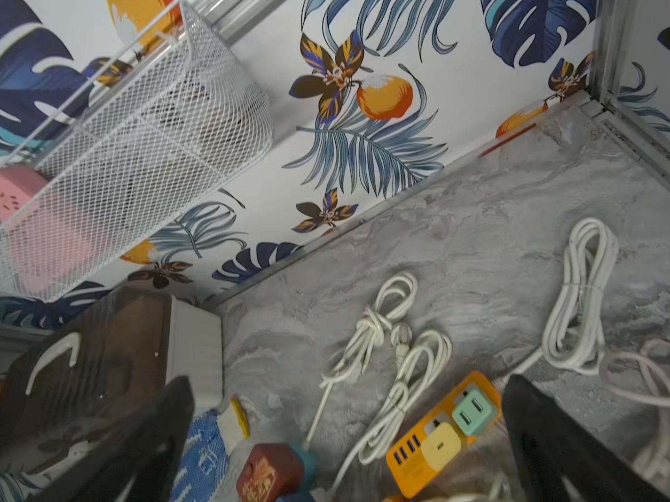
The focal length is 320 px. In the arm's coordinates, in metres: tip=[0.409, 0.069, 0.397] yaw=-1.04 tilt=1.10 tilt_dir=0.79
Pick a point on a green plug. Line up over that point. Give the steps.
Green plug: at (473, 412)
Going straight down, the gripper lands at: (491, 426)
Error right in the image ≈ -0.014 m
Error up in the image ≈ 0.013 m
Image right, in the arm's axes = (cos(yaw), sin(yaw)) = (cos(-1.04), sin(-1.04)) = (0.506, -0.862)
Image up, in the arm's axes = (-sin(yaw), cos(yaw)) = (0.862, 0.506)
Move = error right * image right + error up * image up = -0.014 * (0.506, -0.862) + 0.013 * (0.862, 0.506) = (0.004, 0.019) m
Target = tip + move = (0.409, 0.069) + (0.004, 0.019) = (0.413, 0.088) m
Length of the move = sqrt(0.004^2 + 0.019^2) = 0.019 m
Lined up before moving (within 0.02 m)? 0.019 < 0.02, so yes
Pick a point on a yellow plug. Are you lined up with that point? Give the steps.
Yellow plug: at (440, 446)
Going straight down, the gripper lands at: (491, 426)
Error right in the image ≈ -0.057 m
Error up in the image ≈ -0.019 m
Image right, in the arm's axes = (cos(yaw), sin(yaw)) = (cos(-1.04), sin(-1.04)) = (0.506, -0.862)
Image up, in the arm's axes = (-sin(yaw), cos(yaw)) = (0.862, 0.506)
Move = error right * image right + error up * image up = -0.057 * (0.506, -0.862) + (-0.019) * (0.862, 0.506) = (-0.045, 0.040) m
Target = tip + move = (0.409, 0.069) + (-0.045, 0.040) = (0.364, 0.109) m
Length of the move = sqrt((-0.045)^2 + 0.040^2) = 0.060 m
Lined up (within 0.02 m)? 0.060 >= 0.02, so no
